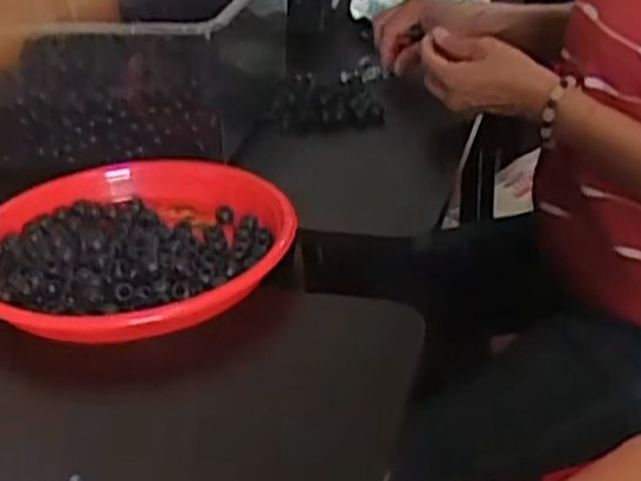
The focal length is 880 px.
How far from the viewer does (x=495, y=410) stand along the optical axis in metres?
0.813

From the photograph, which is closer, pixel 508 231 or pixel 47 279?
pixel 47 279

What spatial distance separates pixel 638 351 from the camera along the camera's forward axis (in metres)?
0.835

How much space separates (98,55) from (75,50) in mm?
26

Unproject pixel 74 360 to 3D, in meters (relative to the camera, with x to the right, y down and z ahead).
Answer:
(-0.159, 0.078, 0.568)

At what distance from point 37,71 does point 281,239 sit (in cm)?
34.7

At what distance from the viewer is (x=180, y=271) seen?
0.591m

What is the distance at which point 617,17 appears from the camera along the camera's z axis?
74.6 cm

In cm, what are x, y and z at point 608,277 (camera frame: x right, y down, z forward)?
(28.2, 3.7, 86.7)

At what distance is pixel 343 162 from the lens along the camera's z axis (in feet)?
2.903

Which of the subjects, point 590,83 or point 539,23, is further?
point 539,23

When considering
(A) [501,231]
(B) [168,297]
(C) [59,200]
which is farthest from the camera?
(A) [501,231]

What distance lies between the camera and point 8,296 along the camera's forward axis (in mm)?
579

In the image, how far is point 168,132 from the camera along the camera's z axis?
0.761 metres

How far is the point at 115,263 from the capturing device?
594mm

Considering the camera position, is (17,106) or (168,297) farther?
(17,106)

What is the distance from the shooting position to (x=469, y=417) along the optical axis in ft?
2.668

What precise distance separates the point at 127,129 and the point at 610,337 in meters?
0.491

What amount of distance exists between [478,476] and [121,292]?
1.449 ft

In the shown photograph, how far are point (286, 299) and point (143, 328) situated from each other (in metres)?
0.101

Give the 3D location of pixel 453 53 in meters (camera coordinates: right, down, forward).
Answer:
(0.128, -0.181, 0.854)

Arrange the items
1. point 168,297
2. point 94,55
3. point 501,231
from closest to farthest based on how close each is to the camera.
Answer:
point 168,297, point 94,55, point 501,231

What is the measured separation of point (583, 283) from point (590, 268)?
0.023 metres
